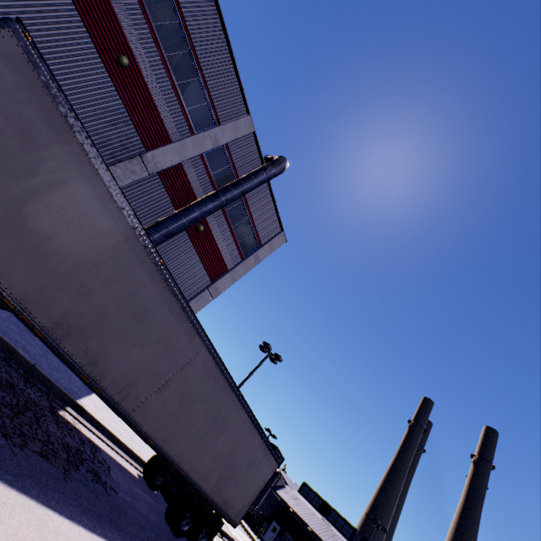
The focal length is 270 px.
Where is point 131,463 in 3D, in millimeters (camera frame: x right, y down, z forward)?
(-5149, 7152, 10016)

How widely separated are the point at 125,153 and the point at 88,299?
9.36 m

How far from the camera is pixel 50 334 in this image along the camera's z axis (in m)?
5.43

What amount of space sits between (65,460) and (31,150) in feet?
20.9

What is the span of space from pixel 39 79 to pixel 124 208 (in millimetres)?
2480

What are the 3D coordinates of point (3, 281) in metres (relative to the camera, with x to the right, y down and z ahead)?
(-4.77, 0.20, 4.84)

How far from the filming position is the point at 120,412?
21.7 ft

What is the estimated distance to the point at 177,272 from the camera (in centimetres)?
1534

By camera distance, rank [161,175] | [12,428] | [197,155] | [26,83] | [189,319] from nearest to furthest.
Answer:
[26,83] < [12,428] < [189,319] < [161,175] < [197,155]

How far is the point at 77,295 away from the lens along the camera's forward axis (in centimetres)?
564

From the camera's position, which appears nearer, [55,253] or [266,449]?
[55,253]

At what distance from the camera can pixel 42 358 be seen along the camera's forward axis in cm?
891

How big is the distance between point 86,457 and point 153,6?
1756cm

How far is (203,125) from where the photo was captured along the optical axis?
14922mm

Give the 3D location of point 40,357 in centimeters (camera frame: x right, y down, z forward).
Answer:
(-748, 285, 881)

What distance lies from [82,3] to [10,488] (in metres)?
15.3

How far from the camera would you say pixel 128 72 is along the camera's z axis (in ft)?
39.0

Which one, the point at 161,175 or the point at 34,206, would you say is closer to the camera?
the point at 34,206

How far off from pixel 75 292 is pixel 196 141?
37.8 ft

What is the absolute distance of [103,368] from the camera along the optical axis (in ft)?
20.4

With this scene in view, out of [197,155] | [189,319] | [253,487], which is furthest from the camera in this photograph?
[197,155]

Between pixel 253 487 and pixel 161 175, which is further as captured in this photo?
pixel 161 175

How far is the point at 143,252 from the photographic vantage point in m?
6.42
